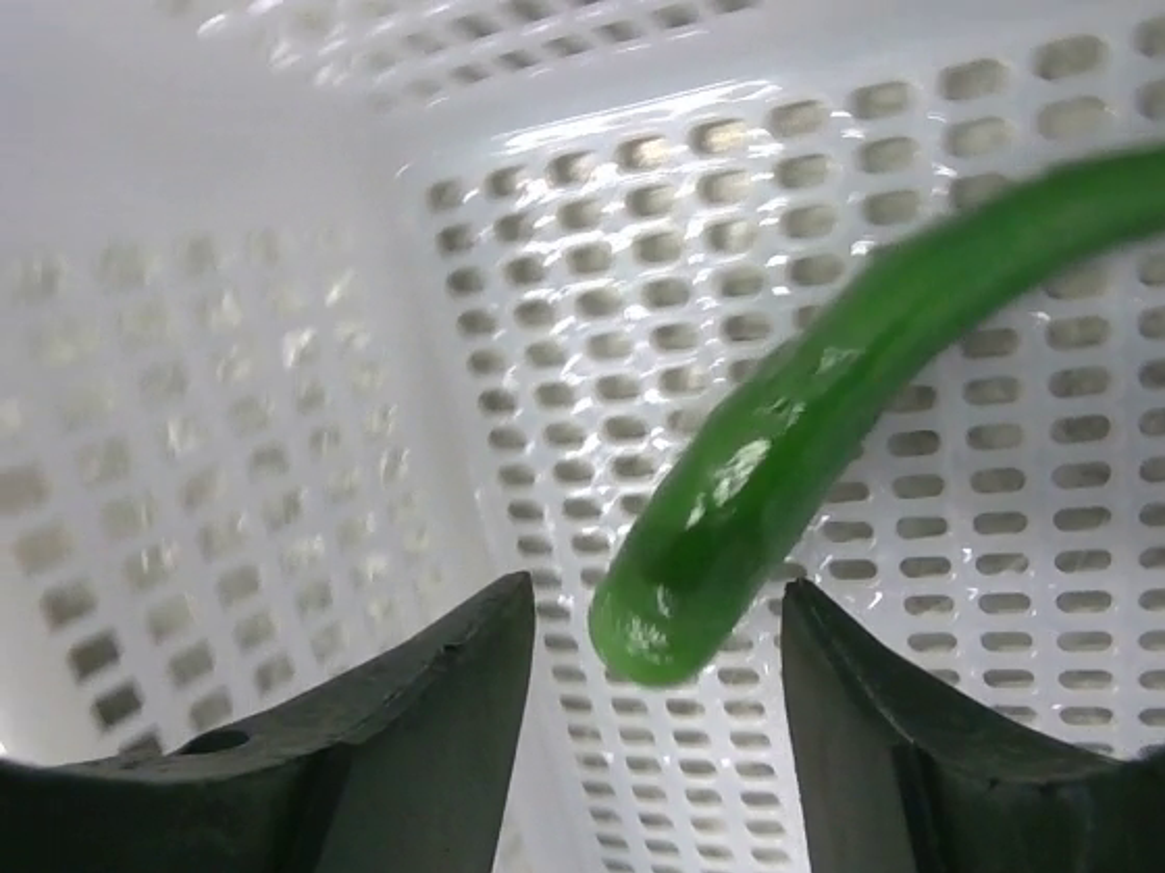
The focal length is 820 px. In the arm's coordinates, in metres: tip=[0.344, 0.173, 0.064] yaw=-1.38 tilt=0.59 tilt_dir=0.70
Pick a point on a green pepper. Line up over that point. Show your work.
Green pepper: pixel (737, 499)
Going straight down, the gripper lands at: (651, 596)
Error right in the picture ≈ 0.014 m
Error up in the picture ≈ 0.020 m
Picture right, in the arm's axes = (cos(yaw), sin(yaw)) = (cos(-1.38), sin(-1.38)) = (0.190, -0.982)
Picture up, in the arm's axes = (-sin(yaw), cos(yaw)) = (0.982, 0.190)
Move = error right × picture right + error up × picture up = 0.014 × (0.190, -0.982) + 0.020 × (0.982, 0.190) = (0.022, -0.010) m
Target = tip + move = (0.344, 0.173) + (0.022, -0.010) = (0.366, 0.163) m
Length of the move = √(0.022² + (-0.010)²) = 0.024 m
Lined up to begin with (within 0.02 m)? 0.024 ≥ 0.02, so no
